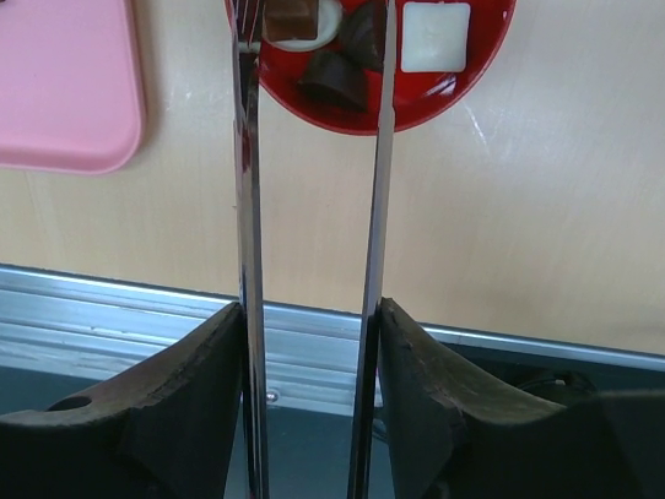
**Where in the image do you see any tray, and how far from the camera (in cm)? (Use none if it's out of view.)**
(x=32, y=86), 23.9 cm

**Distance from the open red tin at (x=474, y=66) to the point at (x=187, y=395), in cm? (Use none if it's out of view.)**
17.0 cm

**What distance separates the metal rail at (x=118, y=319) from the point at (x=579, y=130), in cm? (Use none if it's out of view.)**
29.4 cm

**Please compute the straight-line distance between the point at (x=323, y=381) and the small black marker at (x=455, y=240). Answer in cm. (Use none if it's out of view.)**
none

